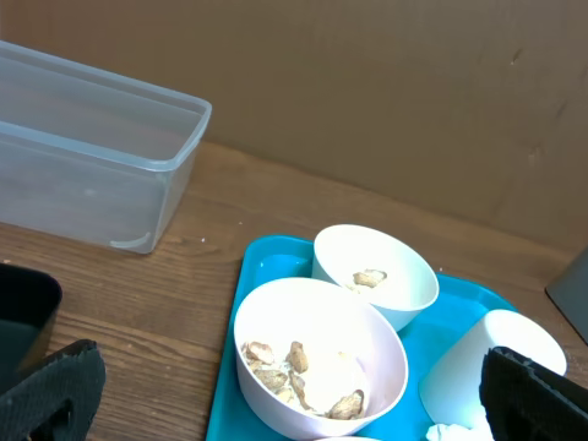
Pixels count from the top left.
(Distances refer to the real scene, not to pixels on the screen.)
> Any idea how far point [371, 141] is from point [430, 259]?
7.8 in
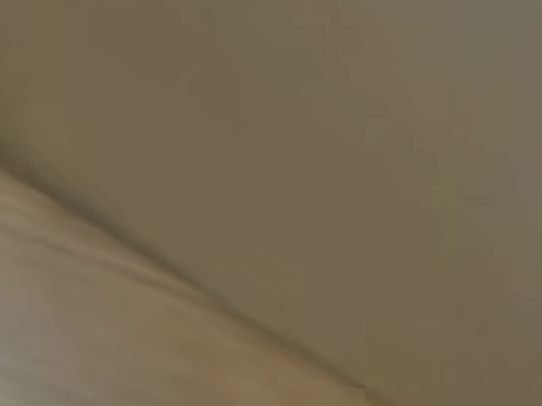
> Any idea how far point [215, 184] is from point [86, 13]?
5.7 in
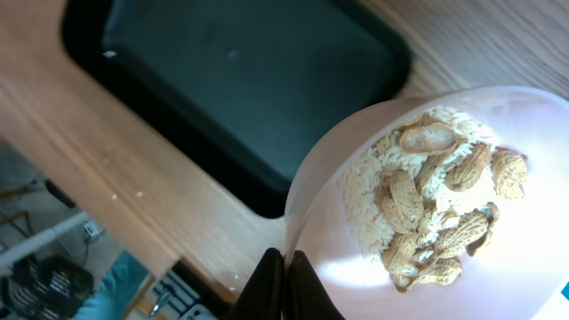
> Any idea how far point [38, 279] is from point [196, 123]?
83.9 in
